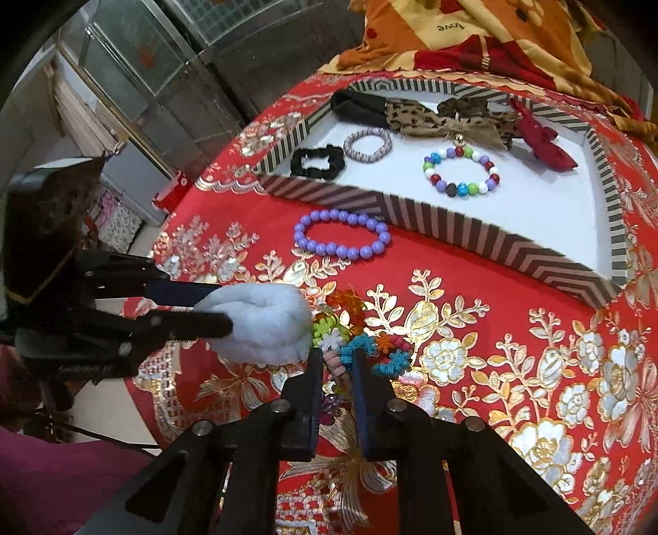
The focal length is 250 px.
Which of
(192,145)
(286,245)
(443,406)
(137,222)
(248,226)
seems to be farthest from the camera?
(137,222)

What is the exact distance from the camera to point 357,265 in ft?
0.612

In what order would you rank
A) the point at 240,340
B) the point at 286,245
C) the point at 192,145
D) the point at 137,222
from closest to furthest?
1. the point at 240,340
2. the point at 286,245
3. the point at 192,145
4. the point at 137,222

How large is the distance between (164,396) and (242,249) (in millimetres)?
176

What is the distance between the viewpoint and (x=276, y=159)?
0.249 m

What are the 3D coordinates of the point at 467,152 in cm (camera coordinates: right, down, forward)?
(12.8, -13.1, 18.7)

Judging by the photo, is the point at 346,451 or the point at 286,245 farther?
the point at 286,245

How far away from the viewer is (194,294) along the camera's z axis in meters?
0.159

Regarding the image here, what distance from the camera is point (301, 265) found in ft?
0.676

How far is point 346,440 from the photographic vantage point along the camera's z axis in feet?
0.447

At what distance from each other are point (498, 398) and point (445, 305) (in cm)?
6.9

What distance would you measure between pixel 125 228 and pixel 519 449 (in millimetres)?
3637

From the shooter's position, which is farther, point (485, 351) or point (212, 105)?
point (212, 105)

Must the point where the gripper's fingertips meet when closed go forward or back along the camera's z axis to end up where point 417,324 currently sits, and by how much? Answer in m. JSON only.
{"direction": "forward", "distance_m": 0.024}

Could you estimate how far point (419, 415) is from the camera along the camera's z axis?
0.073 m

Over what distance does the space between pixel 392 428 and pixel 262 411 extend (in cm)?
4.3

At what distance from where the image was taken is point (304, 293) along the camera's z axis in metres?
0.193

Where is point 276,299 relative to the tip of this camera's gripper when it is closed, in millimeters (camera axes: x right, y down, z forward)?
(-34, -32, 21)

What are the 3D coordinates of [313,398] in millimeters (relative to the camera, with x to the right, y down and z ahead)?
(-7, 39, 86)

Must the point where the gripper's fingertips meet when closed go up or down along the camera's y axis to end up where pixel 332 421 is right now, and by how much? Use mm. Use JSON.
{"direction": "down", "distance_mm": 44}

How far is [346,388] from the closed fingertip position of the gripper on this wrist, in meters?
0.022

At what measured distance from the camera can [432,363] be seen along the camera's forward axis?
14.0 cm

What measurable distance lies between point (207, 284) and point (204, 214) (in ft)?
0.660

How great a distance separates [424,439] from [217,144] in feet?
5.830

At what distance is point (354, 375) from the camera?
104 mm

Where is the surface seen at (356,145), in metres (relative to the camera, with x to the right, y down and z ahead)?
(0.028, -0.164, 0.251)

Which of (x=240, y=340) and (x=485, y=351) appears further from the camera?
(x=240, y=340)
